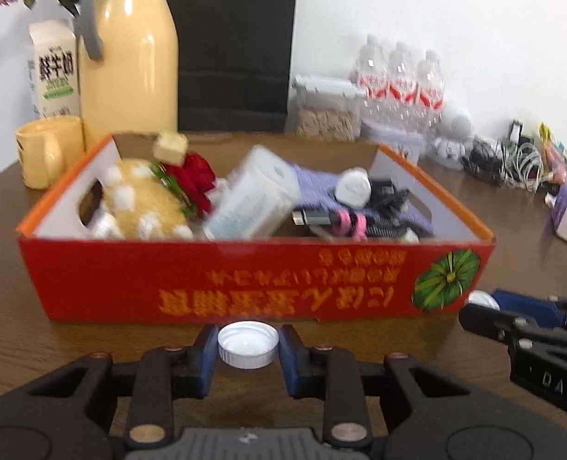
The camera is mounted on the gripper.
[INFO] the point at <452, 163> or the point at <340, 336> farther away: the point at <452, 163>
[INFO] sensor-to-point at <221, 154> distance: 38 cm
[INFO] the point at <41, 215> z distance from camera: 18 cm
